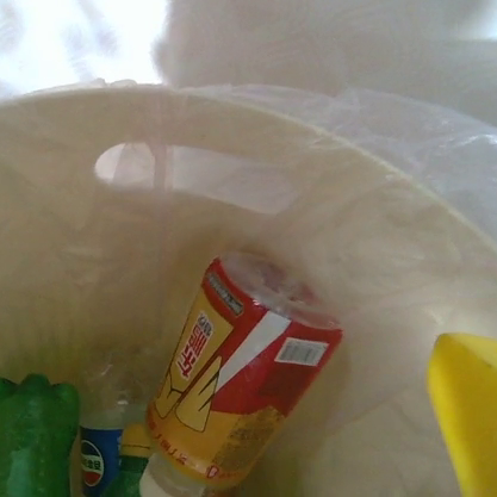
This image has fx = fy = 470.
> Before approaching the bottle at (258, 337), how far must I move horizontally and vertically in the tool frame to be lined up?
right: 27 millimetres, down: 70 millimetres
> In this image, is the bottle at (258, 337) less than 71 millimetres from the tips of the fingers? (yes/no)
no
